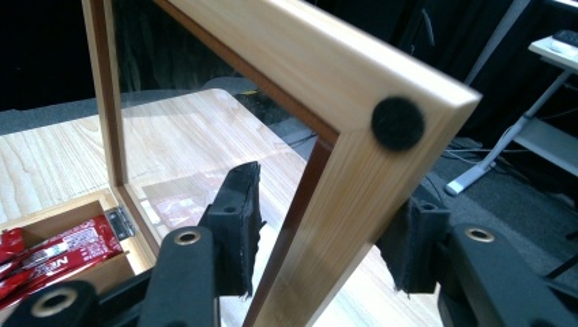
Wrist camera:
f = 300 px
Quick one: depth of the lid at (x=355, y=130)?
Maybe 5.8 centimeters.

From where the camera is, is the spot at (x=47, y=42) the more distant one compared to the spot at (x=75, y=256)? (Y/N)
Y

Depth to the spot at (x=480, y=248), please.
The spot at (x=480, y=248) sits about 6.1 centimeters away.

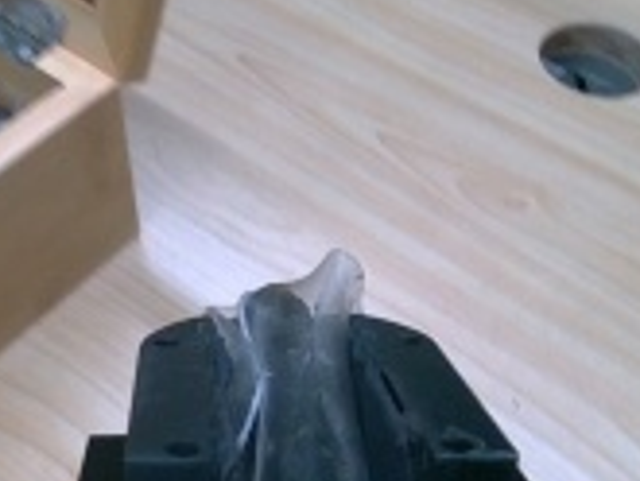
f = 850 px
Quick one: depth of the spot at (x=118, y=1)?
Maybe 25.6 centimeters.

From where the camera is, is the spot at (x=9, y=300) the more distant one compared to the spot at (x=479, y=195)? (Y/N)
N

Depth to the spot at (x=436, y=312), please.
The spot at (x=436, y=312) sits about 30.6 centimeters away.

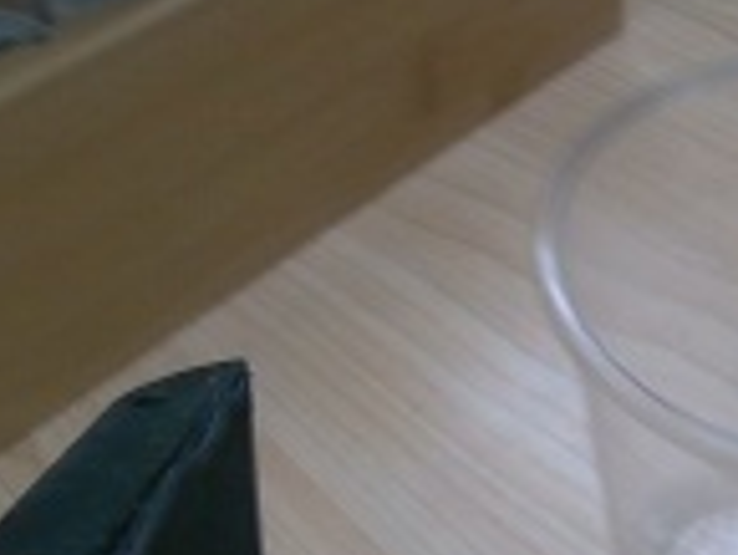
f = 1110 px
Quick one: depth of the spot at (x=58, y=140)?
Maybe 21.6 centimeters.

From where the camera is, is the spot at (x=145, y=552) the more distant one compared to the spot at (x=491, y=302)? (Y/N)
N

Depth to the spot at (x=175, y=282), please.
The spot at (x=175, y=282) sits about 25.3 centimeters away.

